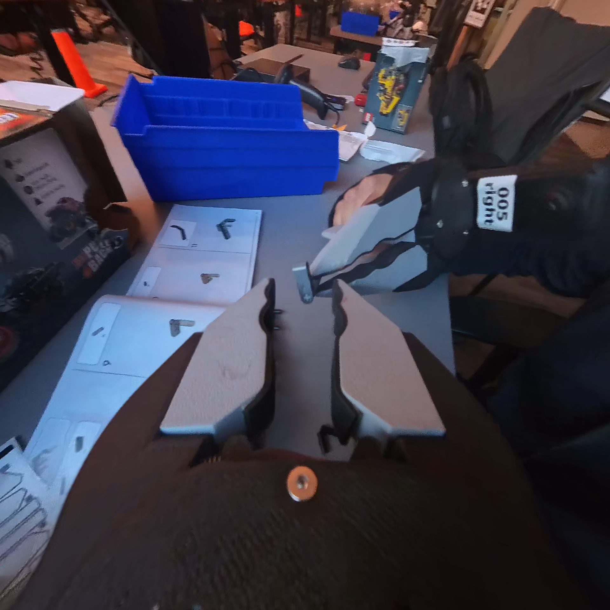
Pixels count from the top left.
| farther of the open instruction booklet seen at 198,251 and the grey table seen at 297,231 | The grey table. |
| the spot at pixel 450,32 depth (from camera) | 206.1 cm. |
| nearer item, the spot at pixel 546,17 vs the spot at pixel 235,279 | The spot at pixel 235,279. |
| the spot at pixel 497,11 z distance from camera | 387.2 cm. |
